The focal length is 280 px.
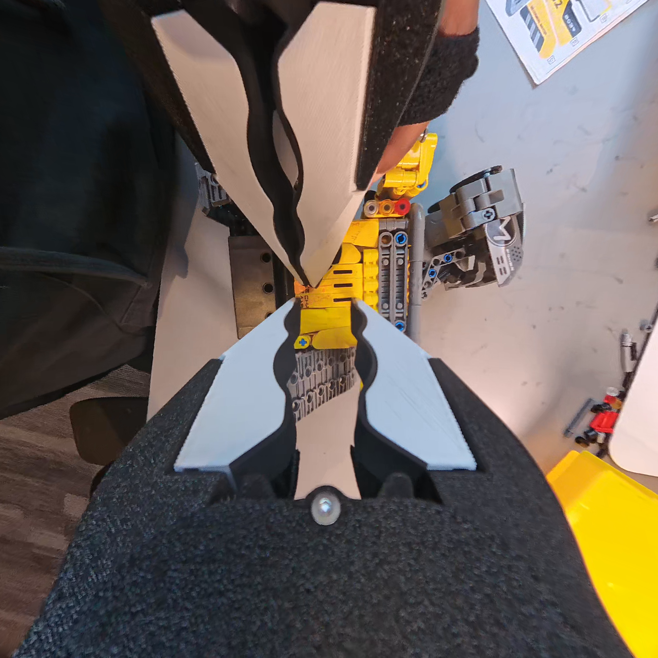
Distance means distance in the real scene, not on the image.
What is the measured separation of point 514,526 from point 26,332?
264mm

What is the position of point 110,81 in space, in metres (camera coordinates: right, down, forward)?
(-0.145, -0.164, 0.183)

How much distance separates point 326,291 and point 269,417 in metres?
0.09

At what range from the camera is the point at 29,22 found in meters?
0.15

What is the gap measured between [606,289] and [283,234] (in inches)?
11.20

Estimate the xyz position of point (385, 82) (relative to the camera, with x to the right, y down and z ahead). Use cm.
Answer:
(1.4, -6.1, 6.9)

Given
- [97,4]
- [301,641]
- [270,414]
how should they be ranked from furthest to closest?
[97,4] > [270,414] > [301,641]

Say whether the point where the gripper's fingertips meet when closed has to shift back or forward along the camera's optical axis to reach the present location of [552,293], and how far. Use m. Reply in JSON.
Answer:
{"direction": "forward", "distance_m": 0.090}

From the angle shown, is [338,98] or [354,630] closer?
[354,630]

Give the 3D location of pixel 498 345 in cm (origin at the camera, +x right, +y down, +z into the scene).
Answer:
(15.6, 1.6, 25.4)

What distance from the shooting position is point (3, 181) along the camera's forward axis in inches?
5.95

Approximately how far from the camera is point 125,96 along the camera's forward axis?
0.19m

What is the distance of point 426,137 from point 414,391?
0.12m

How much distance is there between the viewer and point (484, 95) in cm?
21.8

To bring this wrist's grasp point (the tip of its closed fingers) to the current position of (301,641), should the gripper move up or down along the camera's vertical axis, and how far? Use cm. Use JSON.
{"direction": "down", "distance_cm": 5.7}

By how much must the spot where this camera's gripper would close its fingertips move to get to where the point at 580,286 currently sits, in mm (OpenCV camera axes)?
(218, -22, 87)

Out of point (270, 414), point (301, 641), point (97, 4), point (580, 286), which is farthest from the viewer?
point (580, 286)

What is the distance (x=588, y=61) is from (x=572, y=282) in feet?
0.55

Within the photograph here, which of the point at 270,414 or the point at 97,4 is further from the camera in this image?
the point at 97,4

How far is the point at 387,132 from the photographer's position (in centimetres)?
7.7

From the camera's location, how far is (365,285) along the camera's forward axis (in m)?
0.15

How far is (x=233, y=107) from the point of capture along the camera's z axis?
85 millimetres

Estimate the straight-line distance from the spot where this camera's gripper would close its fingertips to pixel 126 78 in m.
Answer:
0.21

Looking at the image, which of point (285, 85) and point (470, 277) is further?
point (470, 277)

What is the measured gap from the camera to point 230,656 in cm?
3.7

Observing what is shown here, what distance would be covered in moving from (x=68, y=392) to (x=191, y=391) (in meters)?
0.34

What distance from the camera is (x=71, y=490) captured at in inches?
46.98
